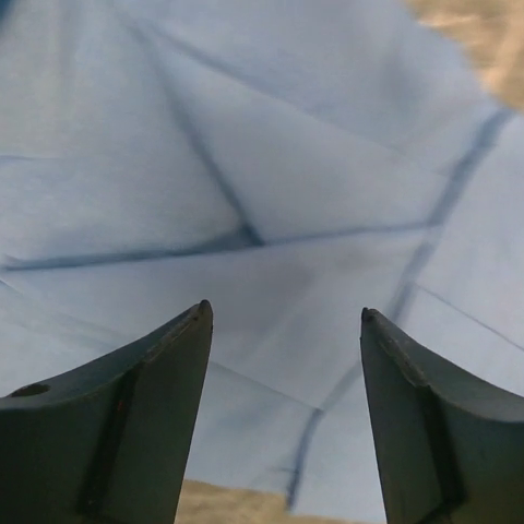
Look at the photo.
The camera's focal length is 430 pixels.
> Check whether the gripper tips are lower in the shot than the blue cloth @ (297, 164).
yes
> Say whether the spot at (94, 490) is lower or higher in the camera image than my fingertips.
lower
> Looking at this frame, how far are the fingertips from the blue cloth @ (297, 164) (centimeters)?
~9.4cm
